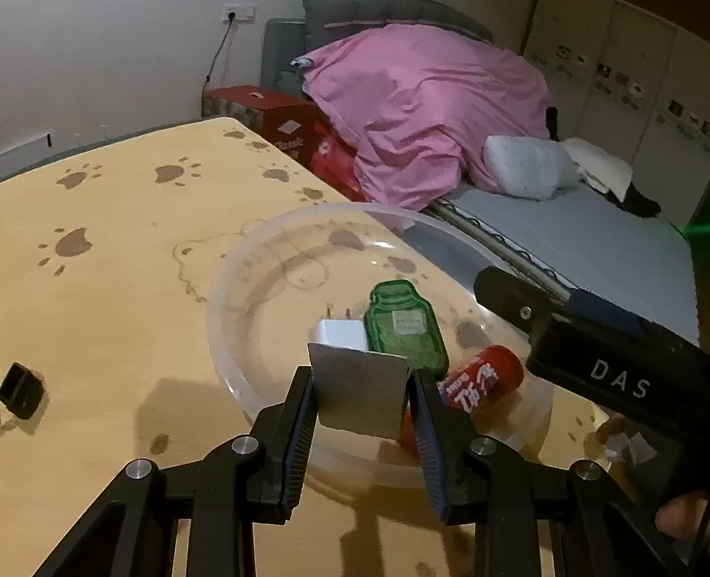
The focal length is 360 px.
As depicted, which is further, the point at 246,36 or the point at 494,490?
the point at 246,36

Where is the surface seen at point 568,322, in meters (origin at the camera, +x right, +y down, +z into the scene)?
(0.063, 0.010, 0.092)

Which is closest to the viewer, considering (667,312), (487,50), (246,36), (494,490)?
(494,490)

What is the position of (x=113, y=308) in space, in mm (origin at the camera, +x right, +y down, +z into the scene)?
(-171, 15, 212)

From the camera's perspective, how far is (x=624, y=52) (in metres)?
2.093

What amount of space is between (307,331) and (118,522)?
18.6 centimetres

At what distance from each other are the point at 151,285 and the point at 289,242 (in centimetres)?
11.9

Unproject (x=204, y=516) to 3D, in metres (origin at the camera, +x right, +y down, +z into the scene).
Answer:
(-0.030, 0.045, 0.056)

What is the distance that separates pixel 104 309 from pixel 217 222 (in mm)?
131

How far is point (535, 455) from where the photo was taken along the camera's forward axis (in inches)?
7.53

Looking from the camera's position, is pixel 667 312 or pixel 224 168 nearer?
pixel 224 168

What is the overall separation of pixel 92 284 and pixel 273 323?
151mm

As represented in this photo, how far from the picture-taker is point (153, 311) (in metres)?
0.220

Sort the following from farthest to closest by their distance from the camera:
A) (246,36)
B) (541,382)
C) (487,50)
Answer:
(487,50) > (246,36) > (541,382)

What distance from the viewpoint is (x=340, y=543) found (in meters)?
0.142

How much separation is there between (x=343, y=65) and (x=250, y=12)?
596 millimetres

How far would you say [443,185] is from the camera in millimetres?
1129

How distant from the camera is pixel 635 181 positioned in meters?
2.509

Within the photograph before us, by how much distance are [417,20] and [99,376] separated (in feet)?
7.486

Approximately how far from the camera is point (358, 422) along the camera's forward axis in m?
0.120

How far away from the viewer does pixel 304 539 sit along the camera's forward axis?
0.461 ft

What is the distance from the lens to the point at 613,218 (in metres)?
1.411

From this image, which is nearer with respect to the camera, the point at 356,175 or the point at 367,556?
the point at 367,556
